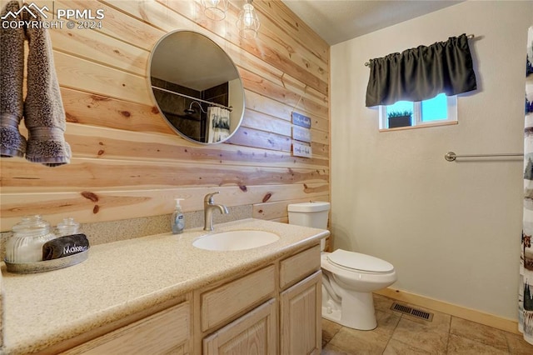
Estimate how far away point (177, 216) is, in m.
1.184
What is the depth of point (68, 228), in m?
0.874
